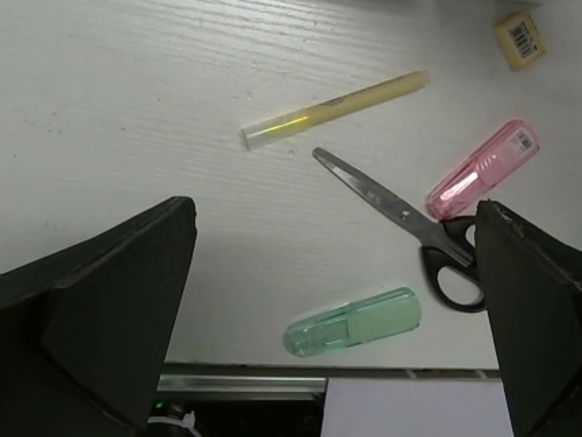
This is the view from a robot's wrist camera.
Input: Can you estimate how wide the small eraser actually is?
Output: 1.0 inches.
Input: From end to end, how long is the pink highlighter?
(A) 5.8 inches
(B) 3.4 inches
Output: (B)
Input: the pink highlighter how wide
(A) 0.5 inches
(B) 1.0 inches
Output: (B)
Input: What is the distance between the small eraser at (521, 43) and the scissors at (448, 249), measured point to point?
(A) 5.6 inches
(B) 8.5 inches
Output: (A)
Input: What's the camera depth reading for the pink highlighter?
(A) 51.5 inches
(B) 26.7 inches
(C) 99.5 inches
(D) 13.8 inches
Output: (D)
